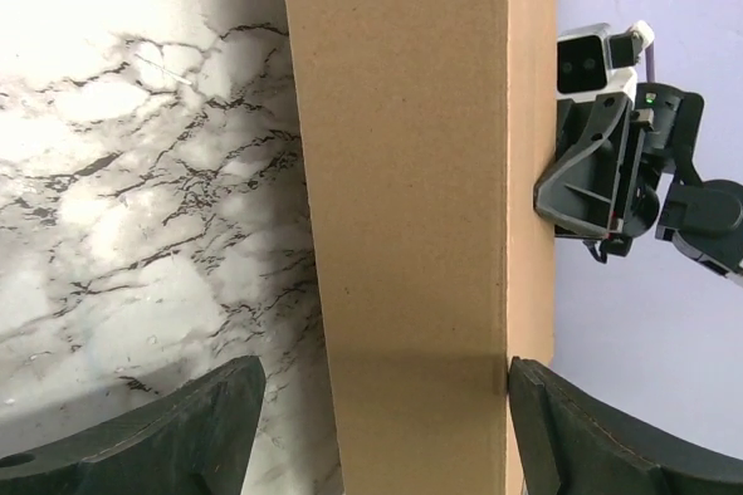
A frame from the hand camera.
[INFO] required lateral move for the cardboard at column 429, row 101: right
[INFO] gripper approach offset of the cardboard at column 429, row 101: 0.043 m
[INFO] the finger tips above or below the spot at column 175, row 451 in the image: above
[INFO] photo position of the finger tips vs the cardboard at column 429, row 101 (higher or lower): lower
